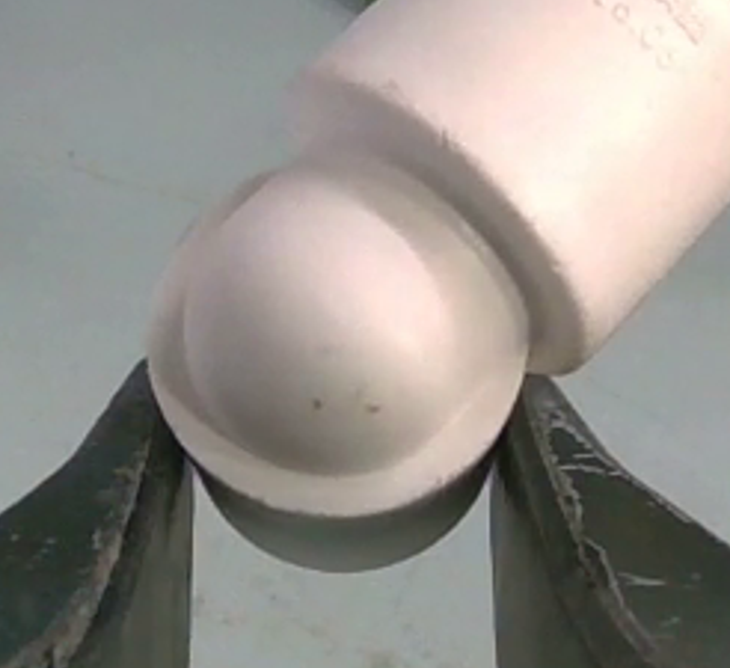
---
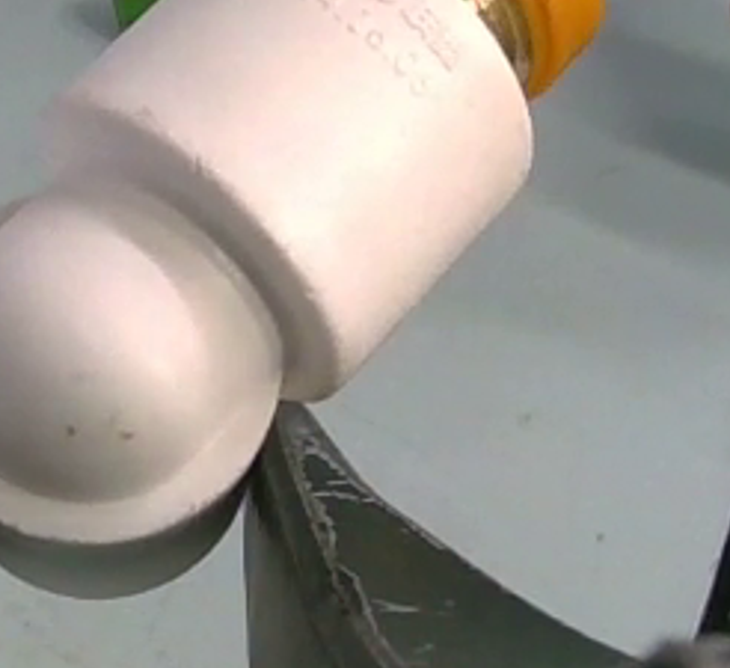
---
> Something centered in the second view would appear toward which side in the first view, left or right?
Right
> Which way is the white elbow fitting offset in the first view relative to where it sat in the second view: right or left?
Right
